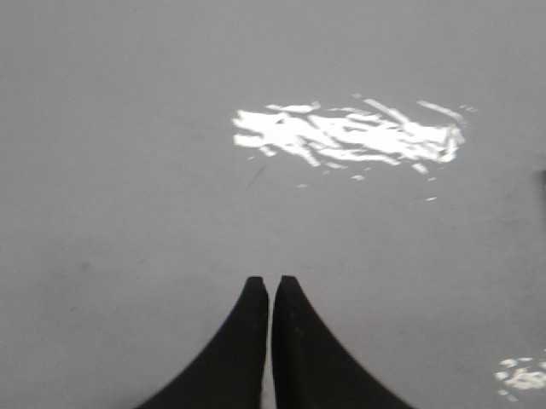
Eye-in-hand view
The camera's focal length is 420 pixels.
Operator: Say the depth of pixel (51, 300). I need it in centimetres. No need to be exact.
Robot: 17 centimetres
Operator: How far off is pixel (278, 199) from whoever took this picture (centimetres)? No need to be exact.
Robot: 20 centimetres
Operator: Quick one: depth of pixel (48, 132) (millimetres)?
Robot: 189 millimetres
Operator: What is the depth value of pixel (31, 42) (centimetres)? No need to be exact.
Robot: 20 centimetres
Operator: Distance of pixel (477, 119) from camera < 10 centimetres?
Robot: No
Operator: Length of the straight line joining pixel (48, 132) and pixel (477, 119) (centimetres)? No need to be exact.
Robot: 21 centimetres
